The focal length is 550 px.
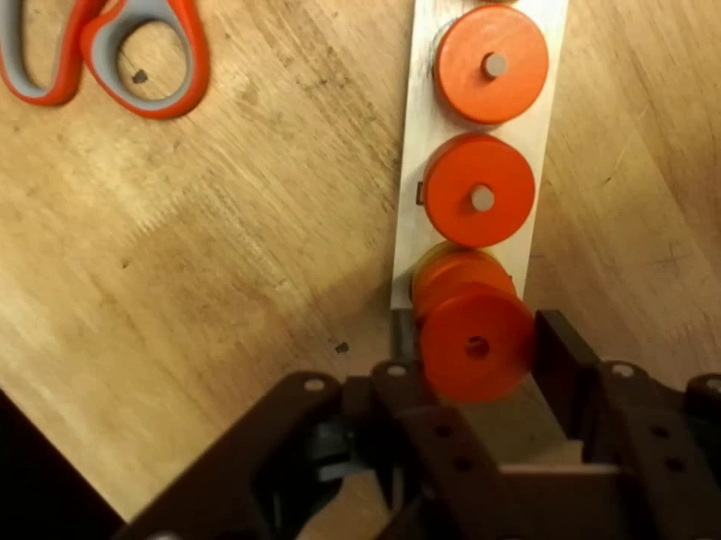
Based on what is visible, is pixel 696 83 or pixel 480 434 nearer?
pixel 696 83

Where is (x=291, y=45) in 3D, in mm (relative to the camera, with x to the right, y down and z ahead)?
(-26, -85, 209)

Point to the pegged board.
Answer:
(420, 127)

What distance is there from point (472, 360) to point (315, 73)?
0.123 metres

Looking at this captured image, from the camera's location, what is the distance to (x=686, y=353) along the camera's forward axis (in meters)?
0.233

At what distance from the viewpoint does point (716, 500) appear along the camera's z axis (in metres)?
0.077

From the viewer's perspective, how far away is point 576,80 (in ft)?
0.672

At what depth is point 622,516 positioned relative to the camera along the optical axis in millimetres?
84

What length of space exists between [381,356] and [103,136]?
14.7 centimetres

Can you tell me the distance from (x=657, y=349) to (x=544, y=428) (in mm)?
60

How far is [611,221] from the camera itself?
0.219m

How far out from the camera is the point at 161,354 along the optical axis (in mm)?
252

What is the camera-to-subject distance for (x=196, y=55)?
20.3 centimetres

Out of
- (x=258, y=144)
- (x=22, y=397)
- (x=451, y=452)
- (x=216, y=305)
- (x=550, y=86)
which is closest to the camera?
(x=451, y=452)

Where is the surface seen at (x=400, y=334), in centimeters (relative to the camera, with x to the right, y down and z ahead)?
(1.1, 1.7, 14.9)

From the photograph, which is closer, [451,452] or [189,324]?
[451,452]

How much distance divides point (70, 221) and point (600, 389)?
0.708 ft

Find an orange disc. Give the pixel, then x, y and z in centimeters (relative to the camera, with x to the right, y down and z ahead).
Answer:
(478, 370), at (3.7, 3.2, 17.2)

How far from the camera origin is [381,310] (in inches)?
9.35
